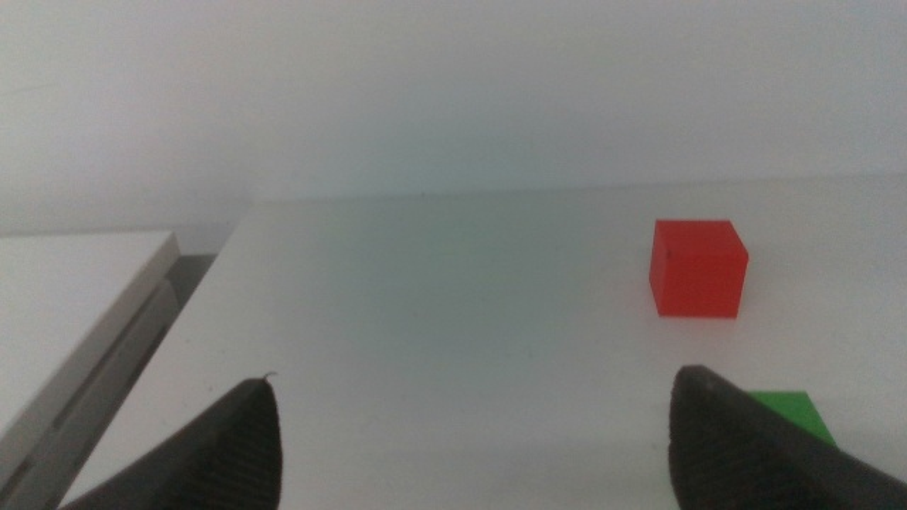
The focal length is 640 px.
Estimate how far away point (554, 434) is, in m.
0.357
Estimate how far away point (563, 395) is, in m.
0.383
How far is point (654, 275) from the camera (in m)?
0.475
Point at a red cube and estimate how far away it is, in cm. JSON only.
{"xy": [700, 257], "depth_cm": 42.8}
